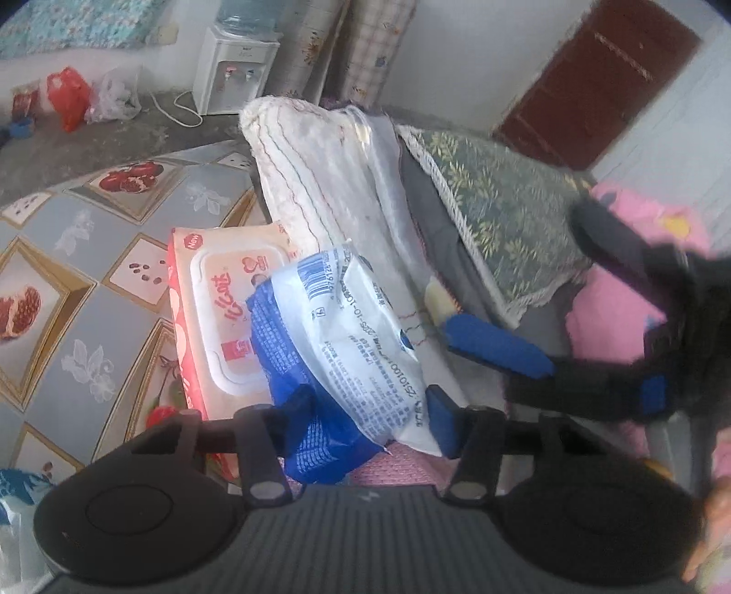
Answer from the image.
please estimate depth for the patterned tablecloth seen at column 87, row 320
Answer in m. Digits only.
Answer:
0.193
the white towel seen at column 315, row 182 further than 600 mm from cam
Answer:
no
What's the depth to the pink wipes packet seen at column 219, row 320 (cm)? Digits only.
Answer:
20.2
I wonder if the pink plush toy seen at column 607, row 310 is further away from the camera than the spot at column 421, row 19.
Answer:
no
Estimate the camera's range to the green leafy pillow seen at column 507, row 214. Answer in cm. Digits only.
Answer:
38.7
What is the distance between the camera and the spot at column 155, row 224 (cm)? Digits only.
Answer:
27.0
